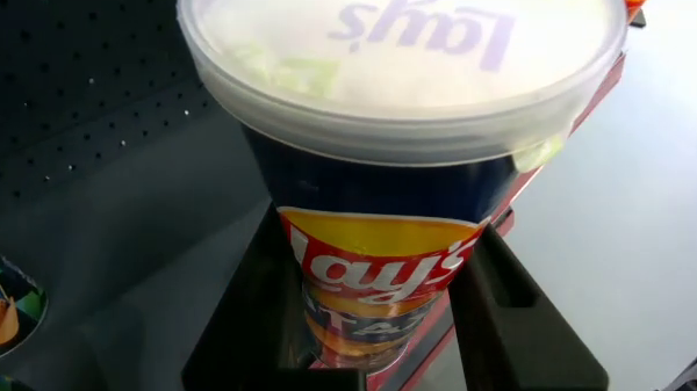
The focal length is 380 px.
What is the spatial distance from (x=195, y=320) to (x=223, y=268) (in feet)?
0.153

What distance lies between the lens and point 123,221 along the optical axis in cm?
33.8

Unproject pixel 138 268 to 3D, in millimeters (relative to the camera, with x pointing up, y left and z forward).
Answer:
(-61, 173, 306)

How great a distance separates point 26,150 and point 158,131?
118mm

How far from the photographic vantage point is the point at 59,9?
0.978 ft

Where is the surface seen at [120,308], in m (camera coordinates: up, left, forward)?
(-0.087, 0.175, 0.282)

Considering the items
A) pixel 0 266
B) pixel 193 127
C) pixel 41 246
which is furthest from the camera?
pixel 193 127

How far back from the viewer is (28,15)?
286 mm

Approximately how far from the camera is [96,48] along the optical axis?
0.331m

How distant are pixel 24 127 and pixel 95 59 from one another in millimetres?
83

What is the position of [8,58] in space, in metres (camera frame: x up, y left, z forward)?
(0.107, 0.264, 0.291)

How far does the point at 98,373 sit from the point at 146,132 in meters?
0.249

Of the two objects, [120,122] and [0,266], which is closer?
[0,266]

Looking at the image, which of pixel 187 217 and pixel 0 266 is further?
pixel 187 217

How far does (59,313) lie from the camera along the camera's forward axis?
277 mm

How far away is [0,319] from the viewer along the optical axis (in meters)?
0.237

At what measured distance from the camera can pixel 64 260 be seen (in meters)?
0.307

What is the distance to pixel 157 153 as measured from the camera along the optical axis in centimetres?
40.1

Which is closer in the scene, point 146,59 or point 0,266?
point 0,266

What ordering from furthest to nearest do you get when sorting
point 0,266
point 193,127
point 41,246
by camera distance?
point 193,127
point 41,246
point 0,266

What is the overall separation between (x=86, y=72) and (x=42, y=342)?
0.228 metres

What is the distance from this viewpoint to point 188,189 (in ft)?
1.204

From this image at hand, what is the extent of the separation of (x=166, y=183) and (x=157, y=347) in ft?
0.549
